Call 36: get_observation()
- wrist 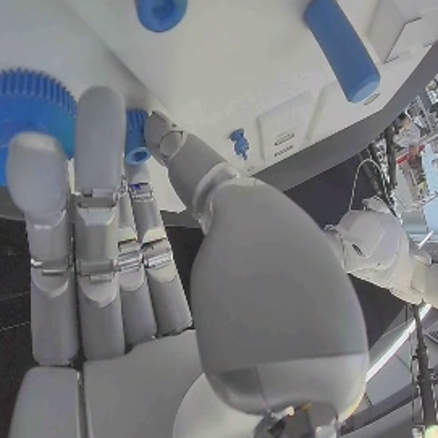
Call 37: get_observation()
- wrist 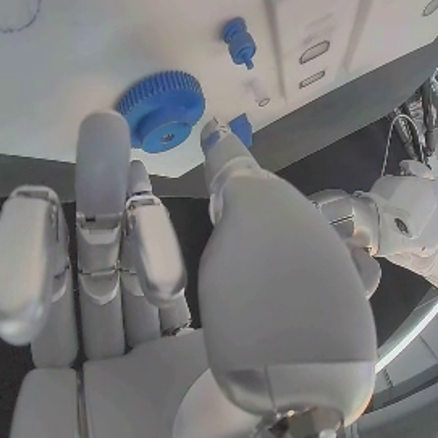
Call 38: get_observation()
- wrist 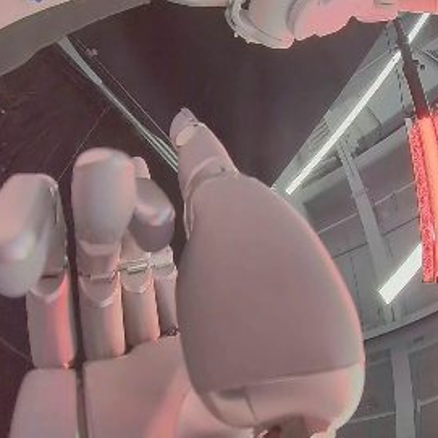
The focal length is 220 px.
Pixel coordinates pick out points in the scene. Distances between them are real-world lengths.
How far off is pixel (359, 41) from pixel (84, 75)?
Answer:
About 165 centimetres, straight-line.
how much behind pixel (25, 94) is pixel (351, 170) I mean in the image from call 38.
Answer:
Estimated 196 centimetres.
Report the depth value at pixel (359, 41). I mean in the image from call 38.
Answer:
113 centimetres.
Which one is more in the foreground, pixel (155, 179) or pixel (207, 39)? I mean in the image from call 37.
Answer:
Pixel (207, 39) is nearer.
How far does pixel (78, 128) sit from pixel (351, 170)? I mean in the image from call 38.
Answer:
Approximately 283 centimetres.
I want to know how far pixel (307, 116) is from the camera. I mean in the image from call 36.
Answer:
I'd estimate 21 centimetres.
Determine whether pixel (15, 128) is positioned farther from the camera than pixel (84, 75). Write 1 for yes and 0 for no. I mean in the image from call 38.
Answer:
0
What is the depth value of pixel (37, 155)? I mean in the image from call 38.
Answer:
Depth: 54 centimetres.
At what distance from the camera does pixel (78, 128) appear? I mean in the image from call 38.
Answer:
Estimated at 66 centimetres.
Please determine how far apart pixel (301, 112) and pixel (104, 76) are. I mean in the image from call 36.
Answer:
Best guess: 17 centimetres.
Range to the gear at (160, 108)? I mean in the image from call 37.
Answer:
12 centimetres, roughly.
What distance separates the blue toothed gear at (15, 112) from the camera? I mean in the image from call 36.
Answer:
It's roughly 6 centimetres from the lens.
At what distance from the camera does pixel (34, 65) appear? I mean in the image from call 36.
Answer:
About 6 centimetres.
